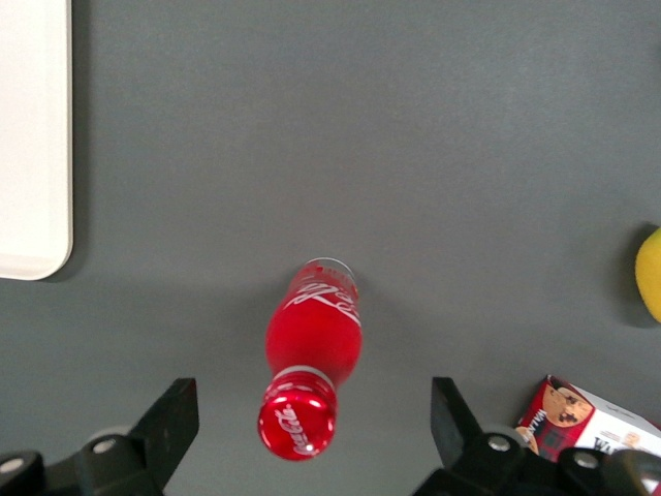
What depth would a depth sensor at the camera report for the surface at (71, 352)? Answer: The depth of the surface at (71, 352) is 12.9 in.
Is it the case that the surface at (152, 428) lies farther from the camera than the surface at (587, 91)? Answer: No
Determine whether the surface at (224, 105) is positioned farther from the camera than the surface at (288, 370). Answer: Yes
Please tell me the depth of the surface at (294, 178) as seen from the camera. Answer: The surface at (294, 178) lies at roughly 12.1 in from the camera.
i need the depth for the surface at (335, 203) Answer: The surface at (335, 203) has a depth from the camera of 12.2 in.
